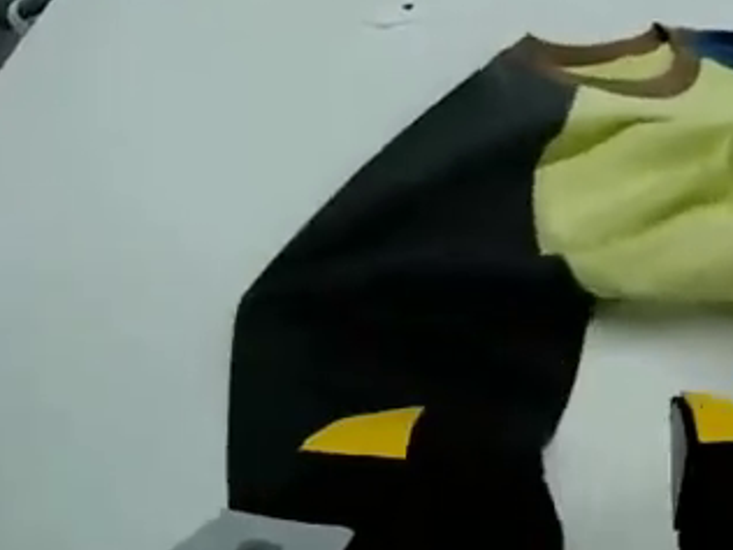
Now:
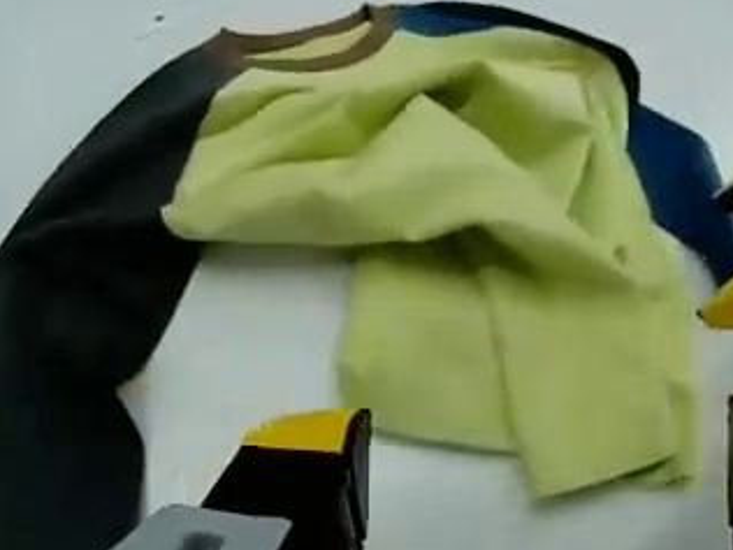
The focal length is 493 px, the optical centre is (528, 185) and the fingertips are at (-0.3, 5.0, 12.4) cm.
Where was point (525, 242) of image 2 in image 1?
out of view
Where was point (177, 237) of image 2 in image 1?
[588, 293]
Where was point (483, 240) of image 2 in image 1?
out of view
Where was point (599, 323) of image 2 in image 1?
out of view
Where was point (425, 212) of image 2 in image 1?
out of view
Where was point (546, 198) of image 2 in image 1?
out of view
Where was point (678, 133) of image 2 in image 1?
out of view
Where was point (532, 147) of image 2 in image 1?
out of view
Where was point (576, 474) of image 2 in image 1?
out of view
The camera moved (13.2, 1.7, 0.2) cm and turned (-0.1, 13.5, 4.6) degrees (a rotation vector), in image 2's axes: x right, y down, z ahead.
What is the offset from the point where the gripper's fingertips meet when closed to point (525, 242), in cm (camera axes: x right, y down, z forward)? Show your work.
In image 1: out of view, so can't triangulate
Depth by eye ≈ 18.1 cm
Right of the camera = (x - centre x) × depth / focal length = (525 - 528) × 18.1 / 493 = -0.1 cm
Down from the camera = (y - centre y) × depth / focal length = (242 - 185) × 18.1 / 493 = 2.1 cm
From the fingertips = (right, down, depth) - fingertips = (-0.1, 2.1, 18.1) - (-0.3, 5.0, 12.4) = (0.2, -2.9, 5.7) cm
If I closed now, would that point be between the fingertips? no
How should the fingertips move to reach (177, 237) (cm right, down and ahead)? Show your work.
In image 1: (588, 293)
Lens distortion: too large to triangulate
Depth by eye ≈ 18.0 cm
Right of the camera ≈ -15.8 cm
Down from the camera ≈ 2.3 cm
From the fingertips = (right, down, depth) - fingertips = (-15.8, 2.3, 18.0) - (-0.3, 5.0, 12.4) = (-15.5, -2.7, 5.6) cm
If I closed now, would that point be between the fingertips? no
